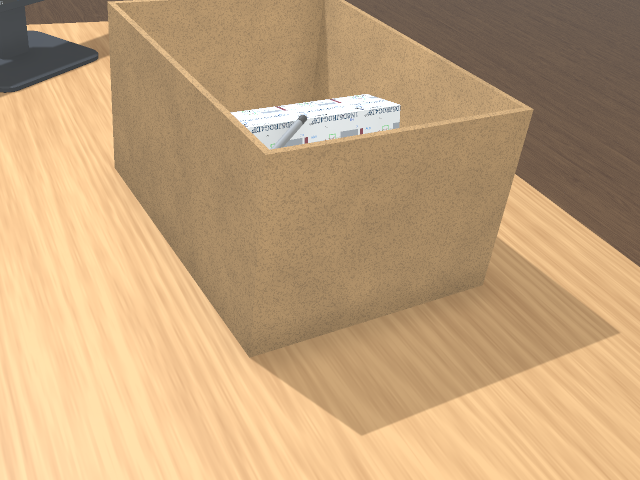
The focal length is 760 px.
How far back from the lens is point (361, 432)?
66.7 centimeters

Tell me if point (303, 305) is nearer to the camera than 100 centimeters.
yes

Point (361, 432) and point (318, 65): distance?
58.0 centimeters

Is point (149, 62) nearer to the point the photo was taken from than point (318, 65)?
yes

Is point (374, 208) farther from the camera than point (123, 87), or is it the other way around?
point (123, 87)

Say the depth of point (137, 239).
87.3 centimeters

